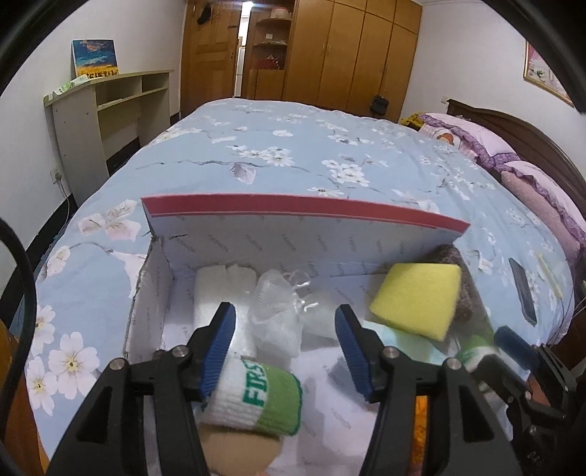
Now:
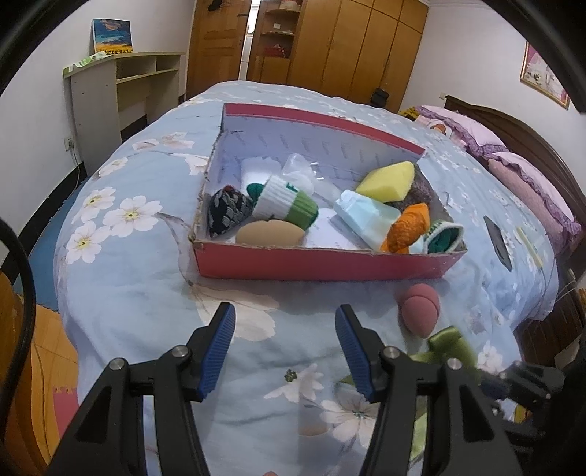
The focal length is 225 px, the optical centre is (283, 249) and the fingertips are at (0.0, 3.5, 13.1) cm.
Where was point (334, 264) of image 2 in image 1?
out of view
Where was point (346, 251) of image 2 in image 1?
out of view
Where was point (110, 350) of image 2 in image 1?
out of view
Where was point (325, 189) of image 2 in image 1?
[321, 322]
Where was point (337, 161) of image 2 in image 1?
[341, 257]
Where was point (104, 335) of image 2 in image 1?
out of view
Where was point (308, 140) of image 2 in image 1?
[293, 236]
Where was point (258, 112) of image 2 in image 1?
[201, 206]
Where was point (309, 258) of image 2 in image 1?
out of view
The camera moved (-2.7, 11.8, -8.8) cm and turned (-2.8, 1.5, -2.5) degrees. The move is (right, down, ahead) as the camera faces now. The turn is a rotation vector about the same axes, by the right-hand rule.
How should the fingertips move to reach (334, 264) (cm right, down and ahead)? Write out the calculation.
Same point in image 1: out of view, so can't triangulate
Depth by eye ≈ 16.9 cm
Right of the camera = (x - centre x) · depth / focal length = (334 - 283) · 16.9 / 225 = 3.8 cm
Down from the camera = (y - centre y) · depth / focal length = (264 - 249) · 16.9 / 225 = 1.1 cm
Offset = (right, down, depth) - fingertips = (3.8, 1.1, 16.9) - (0.0, 3.5, 13.1) = (3.8, -2.4, 3.8) cm
Between the fingers? no
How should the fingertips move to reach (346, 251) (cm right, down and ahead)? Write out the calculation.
Same point in image 1: out of view, so can't triangulate
Depth by eye ≈ 15.6 cm
Right of the camera = (x - centre x) · depth / focal length = (346 - 283) · 15.6 / 225 = 4.4 cm
Down from the camera = (y - centre y) · depth / focal length = (251 - 249) · 15.6 / 225 = 0.1 cm
Offset = (right, down, depth) - fingertips = (4.4, 0.1, 15.6) - (0.0, 3.5, 13.1) = (4.4, -3.4, 2.5) cm
Between the fingers? no
